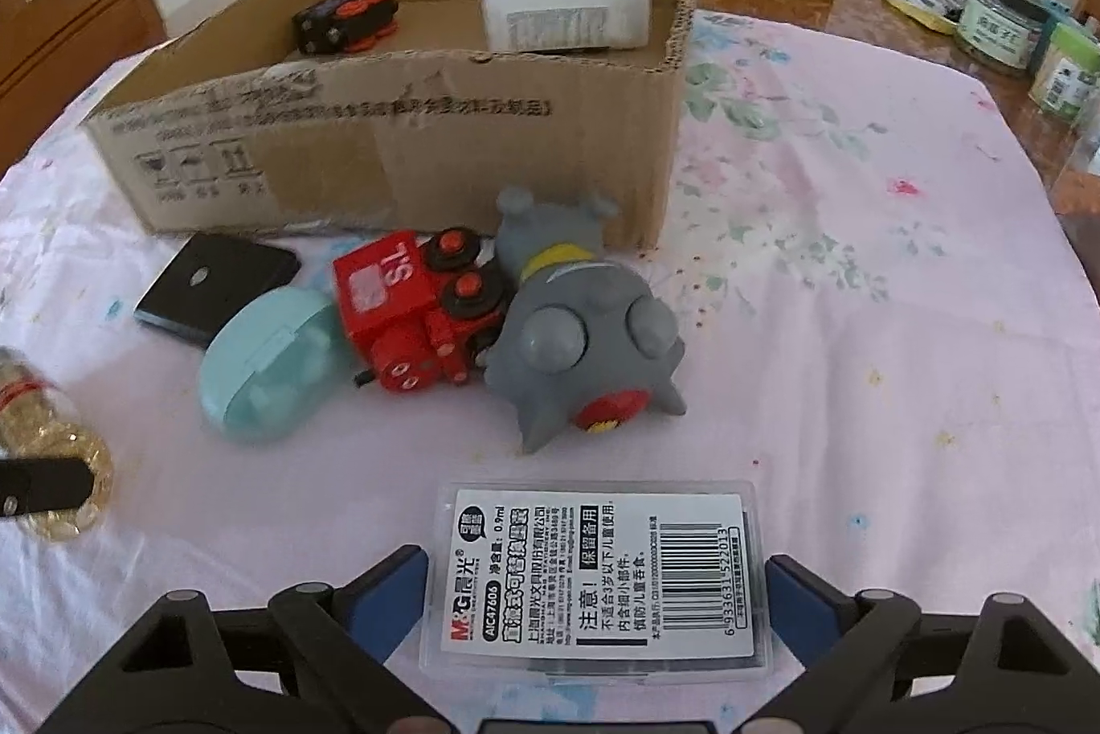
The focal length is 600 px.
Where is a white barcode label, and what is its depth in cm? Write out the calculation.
Position in the image: (597, 577)
Endpoints: (446, 572), (750, 578)
Size in the image = √((750 - 446)² + (578 - 572)²) = 304 px
Actual size ≈ 7.9 cm
Depth = focal length × actual size / size in the image = 600 × 7.9 / 304 = 15.6 cm
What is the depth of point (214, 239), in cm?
21.1
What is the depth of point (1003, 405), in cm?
18.8
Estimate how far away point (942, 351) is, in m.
0.20
